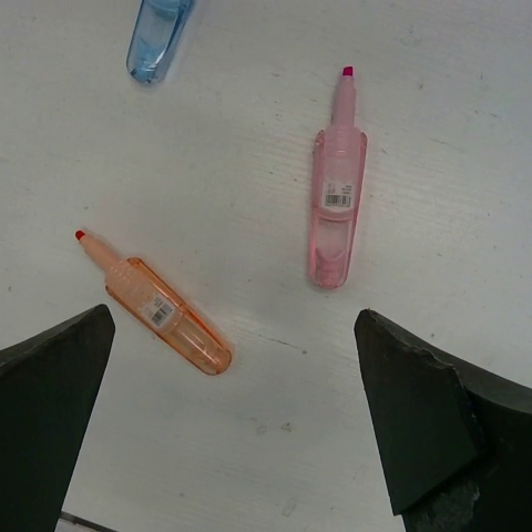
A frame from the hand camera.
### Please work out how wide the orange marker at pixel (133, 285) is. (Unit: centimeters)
2.5 cm

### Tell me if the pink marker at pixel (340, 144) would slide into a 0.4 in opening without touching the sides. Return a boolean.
False

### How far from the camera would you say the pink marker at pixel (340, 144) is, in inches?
8.8 in

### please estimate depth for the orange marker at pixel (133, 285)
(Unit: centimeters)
24.6 cm

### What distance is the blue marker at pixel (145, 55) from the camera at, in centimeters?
23.2 cm

